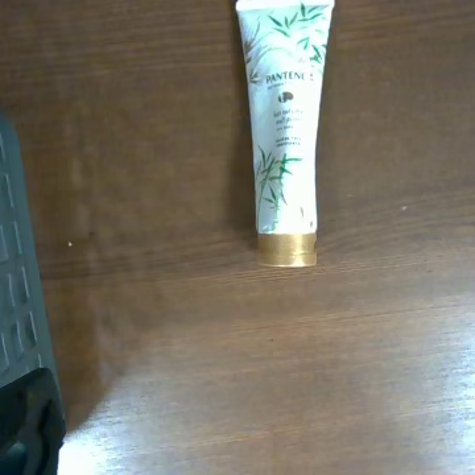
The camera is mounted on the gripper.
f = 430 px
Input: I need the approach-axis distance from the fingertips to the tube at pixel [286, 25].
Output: 0.300 m
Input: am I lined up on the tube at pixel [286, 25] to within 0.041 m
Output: no
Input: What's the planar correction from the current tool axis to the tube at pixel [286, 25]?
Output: right: 0.009 m / up: 0.075 m
